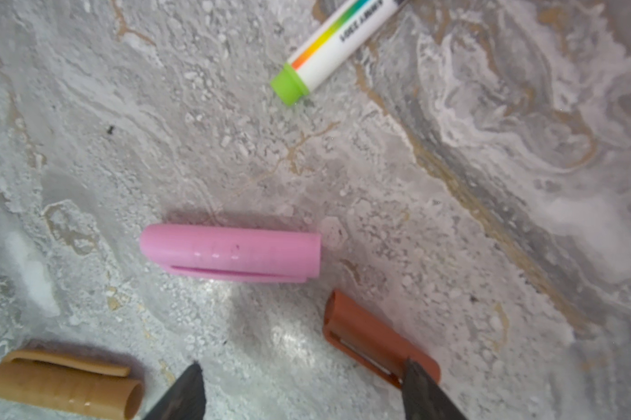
### How far am I from the dark brown cap located at (x=371, y=341), measured at the fingertips?
0.026 m

### How far am I from the pink cap located at (x=235, y=253), measured at the fingertips?
0.042 m

### How far am I from the tan cap located at (x=66, y=389), measured at the fingertips?
0.088 m

